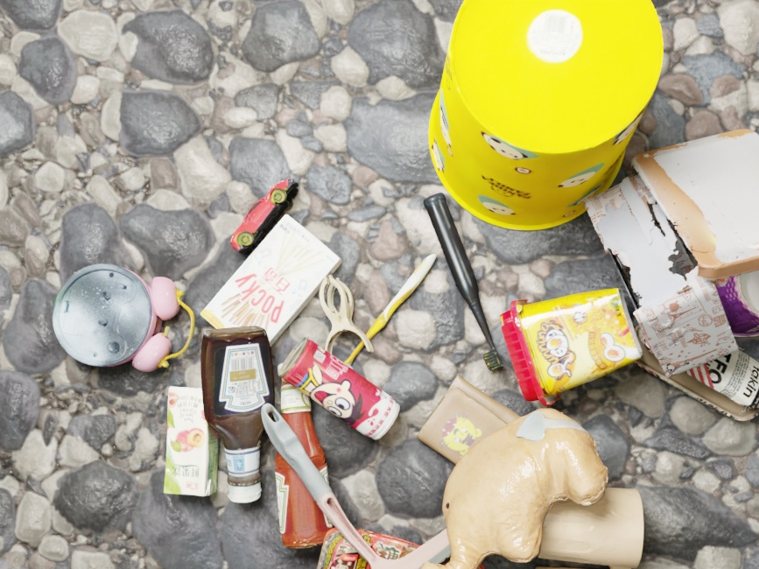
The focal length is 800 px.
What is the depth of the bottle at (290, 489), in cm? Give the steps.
Endpoints: (298, 388), (304, 548)
True size ≈ 18.2 cm
Size in pixels = √((304 − 298)² + (548 − 388)²) = 160 px
Distance = focal length × true size ÷ size in pixels = 800 × 18.2 ÷ 160 = 91.0 cm
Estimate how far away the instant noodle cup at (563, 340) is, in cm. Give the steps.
Endpoints: (510, 360), (629, 316)
True size ≈ 13.5 cm
Size in pixels = √((629 − 510)² + (360 − 316)²) = 127 px
Distance = focal length × true size ÷ size in pixels = 800 × 13.5 ÷ 127 = 85.0 cm
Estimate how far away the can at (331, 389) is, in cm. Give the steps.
Endpoints: (288, 354), (392, 425)
True size ≈ 14.0 cm
Size in pixels = √((392 − 288)² + (425 − 354)²) = 126 px
Distance = focal length × true size ÷ size in pixels = 800 × 14.0 ÷ 126 = 88.9 cm
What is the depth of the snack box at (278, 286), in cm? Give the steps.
Endpoints: (303, 226), (216, 328)
True size ≈ 15.7 cm
Size in pixels = √((303 − 216)² + (328 − 226)²) = 134 px
Distance = focal length × true size ÷ size in pixels = 800 × 15.7 ÷ 134 = 93.7 cm
